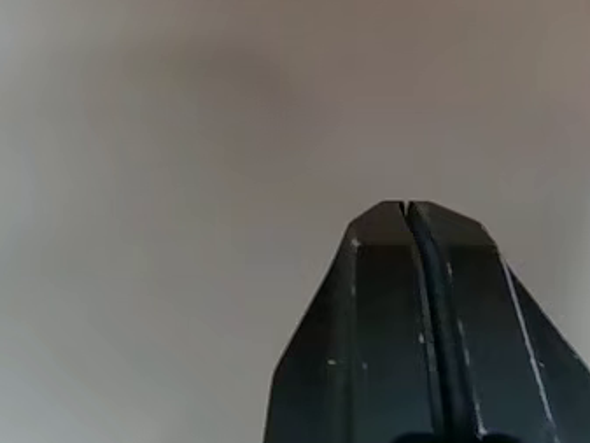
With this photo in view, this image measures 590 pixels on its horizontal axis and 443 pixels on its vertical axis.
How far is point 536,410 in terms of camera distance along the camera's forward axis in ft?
0.198

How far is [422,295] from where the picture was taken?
70 millimetres

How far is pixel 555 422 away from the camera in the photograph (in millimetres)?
60

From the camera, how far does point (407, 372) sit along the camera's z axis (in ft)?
0.204

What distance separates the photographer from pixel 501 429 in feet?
0.193

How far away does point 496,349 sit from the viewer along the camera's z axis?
64 millimetres

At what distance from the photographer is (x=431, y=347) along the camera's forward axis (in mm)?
65

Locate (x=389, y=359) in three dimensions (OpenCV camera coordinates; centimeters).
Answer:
(0.9, 1.2, 6.3)

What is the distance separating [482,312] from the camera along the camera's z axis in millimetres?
67

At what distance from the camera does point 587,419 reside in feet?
0.196
